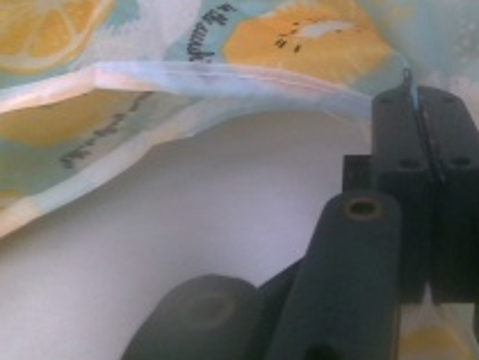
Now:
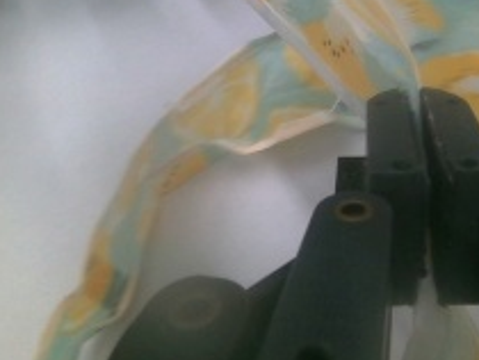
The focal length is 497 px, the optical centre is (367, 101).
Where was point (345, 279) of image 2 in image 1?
on the gripper
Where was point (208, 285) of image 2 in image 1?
on the gripper
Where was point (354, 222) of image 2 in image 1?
on the gripper
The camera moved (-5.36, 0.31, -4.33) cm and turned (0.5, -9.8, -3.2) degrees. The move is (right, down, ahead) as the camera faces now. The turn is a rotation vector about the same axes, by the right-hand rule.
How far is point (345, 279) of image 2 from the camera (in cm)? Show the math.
In image 1: it moves with the camera, so can't triangulate
Depth ≈ 5.8 cm
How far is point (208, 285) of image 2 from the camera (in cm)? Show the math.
In image 1: it moves with the camera, so can't triangulate
Depth ≈ 5.9 cm
